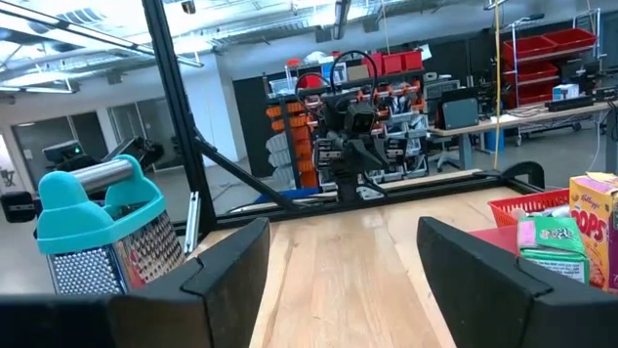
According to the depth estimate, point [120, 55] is 4.69 metres from the camera.
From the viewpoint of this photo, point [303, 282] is 0.49 metres away.
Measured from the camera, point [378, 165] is 0.52 metres away.
